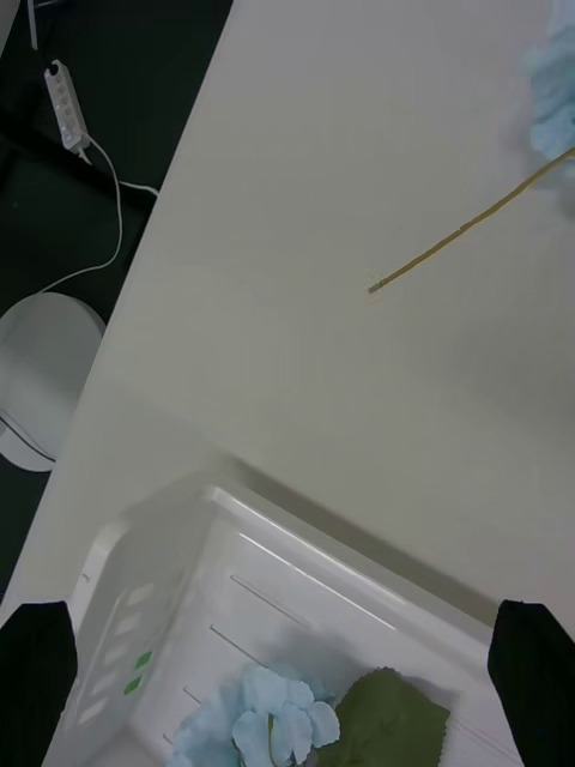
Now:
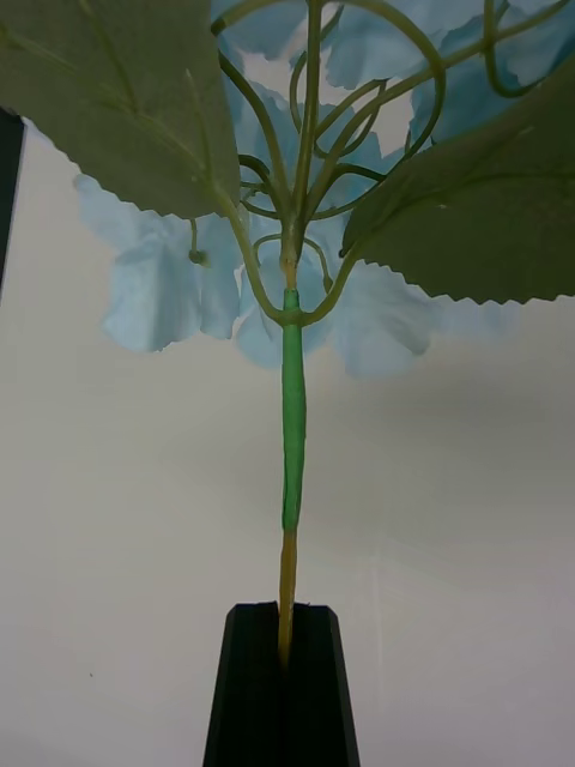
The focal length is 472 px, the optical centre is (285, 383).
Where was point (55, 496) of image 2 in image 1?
[212, 229]
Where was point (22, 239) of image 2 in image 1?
[240, 22]
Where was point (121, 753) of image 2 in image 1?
[209, 427]
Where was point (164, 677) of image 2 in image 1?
[257, 378]
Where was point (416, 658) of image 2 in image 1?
[463, 399]
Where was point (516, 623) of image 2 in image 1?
[556, 388]
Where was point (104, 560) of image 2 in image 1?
[237, 283]
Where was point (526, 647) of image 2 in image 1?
[557, 408]
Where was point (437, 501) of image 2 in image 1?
[521, 280]
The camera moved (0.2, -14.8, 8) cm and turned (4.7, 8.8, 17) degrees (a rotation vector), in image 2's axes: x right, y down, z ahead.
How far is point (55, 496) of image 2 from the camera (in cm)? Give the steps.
Same point in image 1: (212, 229)
Lens distortion: small
Corrected for the turn = (212, 229) rotated by (-4.7, -8.8, -17) degrees = (101, 304)
Parallax in y = 304 − 496 = -192 px
Pixels from centre = 304 − 383 = -79 px
Depth = (focal length × move down − pixels from centre × move ahead) / parallax = (472 × (-14.8) − (-79) × 8) / (-192) = (-6985.6 − (-632)) / (-192) = -6353.6 / (-192) = 33.1 cm
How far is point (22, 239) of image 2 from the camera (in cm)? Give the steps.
Same point in image 1: (240, 22)
Lens distortion: too large to triangulate
Depth ≈ 34.1 cm
